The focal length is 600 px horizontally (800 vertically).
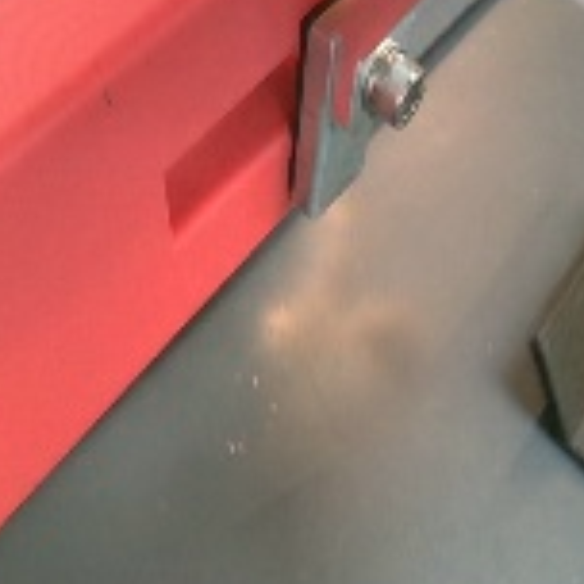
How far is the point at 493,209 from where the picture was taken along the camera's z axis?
0.315 meters

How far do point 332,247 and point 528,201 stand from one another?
104 millimetres

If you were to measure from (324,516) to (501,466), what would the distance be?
74 mm

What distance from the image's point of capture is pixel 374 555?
0.772 ft

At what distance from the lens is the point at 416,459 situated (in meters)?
0.253

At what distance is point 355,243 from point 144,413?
0.392 ft

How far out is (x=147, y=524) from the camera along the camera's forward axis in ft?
0.770

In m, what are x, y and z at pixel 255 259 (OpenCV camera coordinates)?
(-0.018, -0.012, 0.294)

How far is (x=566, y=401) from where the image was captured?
0.250m

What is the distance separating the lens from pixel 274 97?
0.439ft

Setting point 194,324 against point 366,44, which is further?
point 194,324

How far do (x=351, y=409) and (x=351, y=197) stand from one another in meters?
0.091

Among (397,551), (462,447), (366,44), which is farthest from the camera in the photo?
(462,447)

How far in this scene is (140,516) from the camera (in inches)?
9.28

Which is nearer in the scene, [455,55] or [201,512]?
[201,512]

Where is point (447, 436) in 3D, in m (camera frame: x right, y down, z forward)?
(0.064, 0.045, 0.259)

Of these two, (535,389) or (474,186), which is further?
(474,186)

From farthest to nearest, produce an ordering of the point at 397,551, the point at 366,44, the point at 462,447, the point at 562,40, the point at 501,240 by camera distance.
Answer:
the point at 562,40, the point at 501,240, the point at 462,447, the point at 397,551, the point at 366,44

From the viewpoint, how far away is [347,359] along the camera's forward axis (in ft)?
0.894

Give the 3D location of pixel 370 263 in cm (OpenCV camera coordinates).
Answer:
(3.8, -1.1, 29.7)

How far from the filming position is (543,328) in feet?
0.783

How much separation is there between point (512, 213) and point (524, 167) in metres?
0.028

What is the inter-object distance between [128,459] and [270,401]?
6.2 cm
